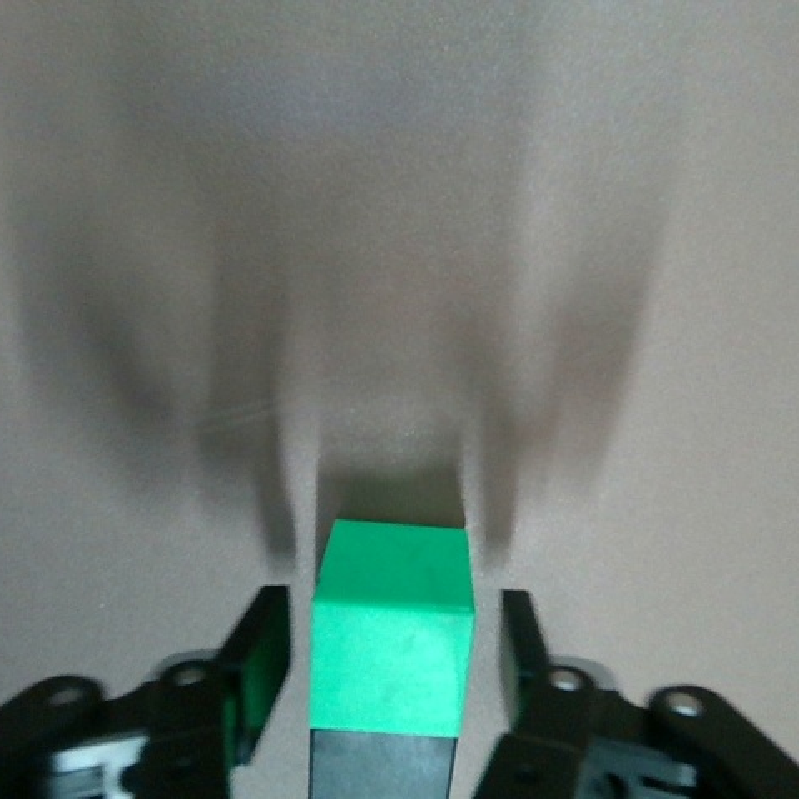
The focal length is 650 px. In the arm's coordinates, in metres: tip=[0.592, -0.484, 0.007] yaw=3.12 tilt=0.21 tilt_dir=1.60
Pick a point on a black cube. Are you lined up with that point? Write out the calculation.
Black cube: at (380, 764)
Where the gripper would land: (394, 650)
Gap right in the image ≈ -0.003 m
Gap up in the image ≈ -0.011 m
Image right, in the arm's axes = (cos(yaw), sin(yaw)) = (cos(3.12), sin(3.12)) = (-1.000, 0.022)
Image up, in the arm's axes = (-sin(yaw), cos(yaw)) = (-0.022, -1.000)
Move = gap right × image right + gap up × image up = -0.003 × (-1.000, 0.022) + (-0.011) × (-0.022, -1.000) = (0.003, 0.011) m
Target = tip + move = (0.592, -0.484) + (0.003, 0.011) = (0.595, -0.473) m
Length of the move = √(0.003² + 0.011²) = 0.011 m
Lined up (within 0.02 m)? 0.011 < 0.02, so yes
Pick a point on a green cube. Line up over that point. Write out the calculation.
Green cube: at (390, 640)
Where the gripper would land: (394, 650)
Gap right in the image ≈ 0.001 m
Gap up in the image ≈ 0.023 m
Image right, in the arm's axes = (cos(yaw), sin(yaw)) = (cos(3.12), sin(3.12)) = (-1.000, 0.022)
Image up, in the arm's axes = (-sin(yaw), cos(yaw)) = (-0.022, -1.000)
Move = gap right × image right + gap up × image up = 0.001 × (-1.000, 0.022) + 0.023 × (-0.022, -1.000) = (-0.002, -0.023) m
Target = tip + move = (0.592, -0.484) + (-0.002, -0.023) = (0.590, -0.507) m
Length of the move = √((-0.002)² + (-0.023)²) = 0.023 m
Lined up before the move (within 0.02 m)? 0.023 ≥ 0.02, so no
